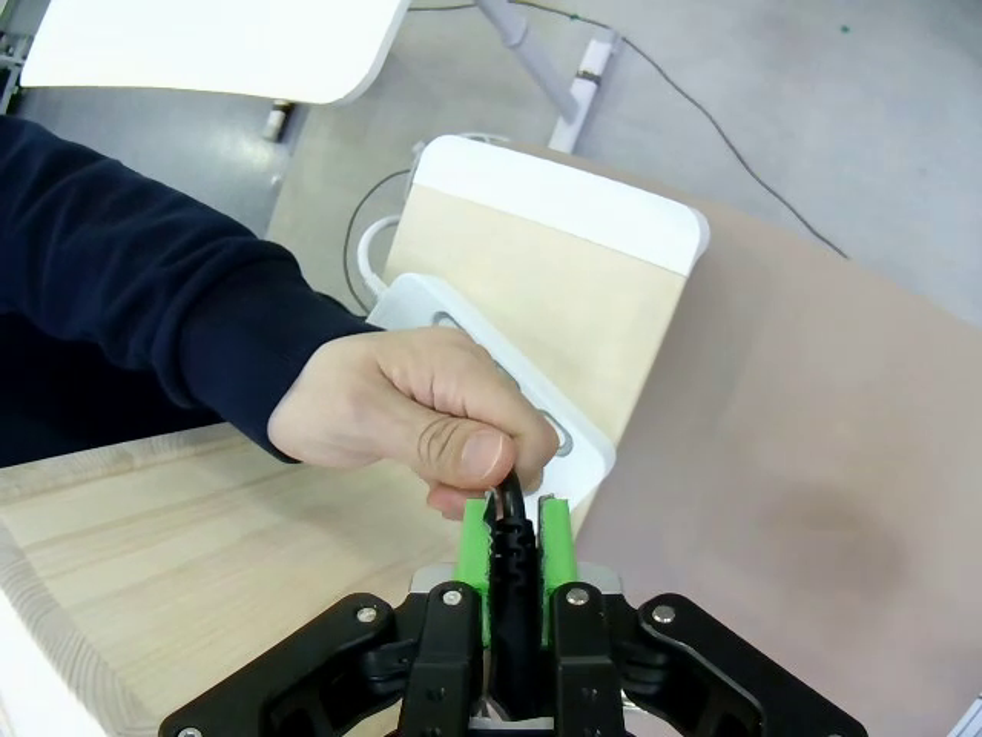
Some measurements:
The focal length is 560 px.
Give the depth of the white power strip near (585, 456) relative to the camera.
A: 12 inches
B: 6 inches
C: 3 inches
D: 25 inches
A: 12 inches
